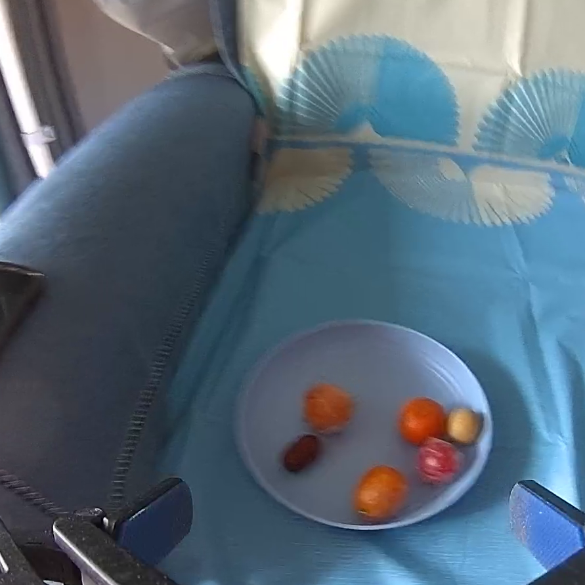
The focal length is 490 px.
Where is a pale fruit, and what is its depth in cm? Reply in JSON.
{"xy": [464, 425], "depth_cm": 36.4}
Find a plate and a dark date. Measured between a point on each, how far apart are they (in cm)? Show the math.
Plate: at (303, 348), depth ≈ 42.2 cm
Dark date: at (301, 453), depth ≈ 35.5 cm
Gap in the image plane ≈ 8.0 cm
Depth gap = 42.2 - 35.5 = 6.7 cm
Distance = √(gap in the image plane² + depth gap²) = √(8.0² + 6.7²) = 10.4 cm
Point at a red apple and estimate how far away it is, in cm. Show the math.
Position in the image: (439, 461)
Opposite edges: (439, 438), (439, 484)
Size in the image = 484 - 438 = 46 px
Actual size ≈ 3.3 cm
Depth = focal length · actual size / size in the image = 490 · 3.3 / 46 = 35.2 cm
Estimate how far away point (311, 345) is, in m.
0.426
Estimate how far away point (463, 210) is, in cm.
60.5
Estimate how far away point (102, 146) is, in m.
0.416
